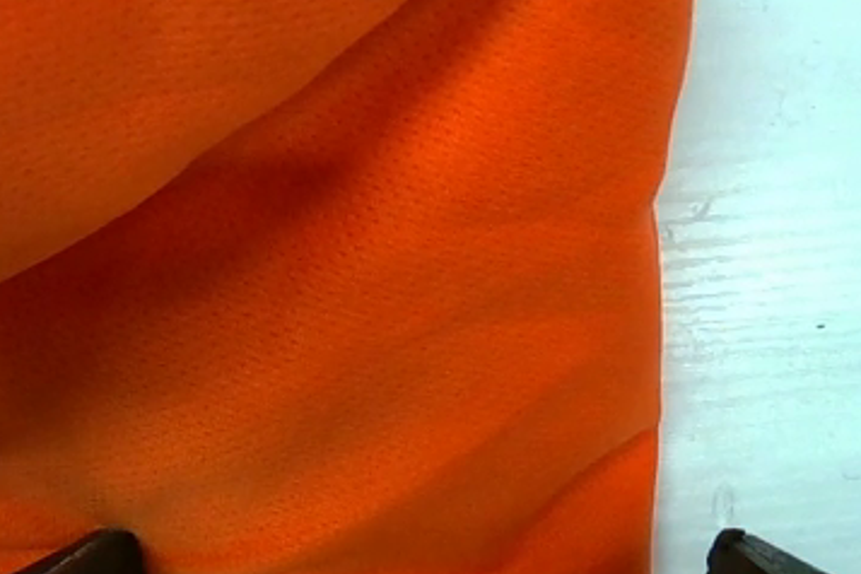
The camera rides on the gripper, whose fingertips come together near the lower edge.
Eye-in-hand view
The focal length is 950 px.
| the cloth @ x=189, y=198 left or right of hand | left |
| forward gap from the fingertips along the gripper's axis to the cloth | 1.8 cm |
